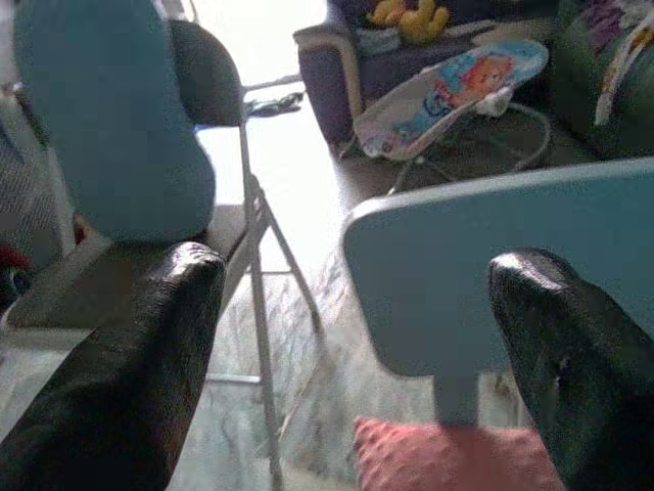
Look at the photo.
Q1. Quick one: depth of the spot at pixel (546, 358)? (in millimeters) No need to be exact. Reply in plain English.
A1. The distance between the lens and the spot at pixel (546, 358) is 77 mm.

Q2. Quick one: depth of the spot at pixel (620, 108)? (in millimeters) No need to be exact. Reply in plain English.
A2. The distance between the lens and the spot at pixel (620, 108) is 1118 mm.

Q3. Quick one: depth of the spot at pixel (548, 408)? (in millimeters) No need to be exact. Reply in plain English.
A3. The distance between the lens and the spot at pixel (548, 408) is 77 mm.

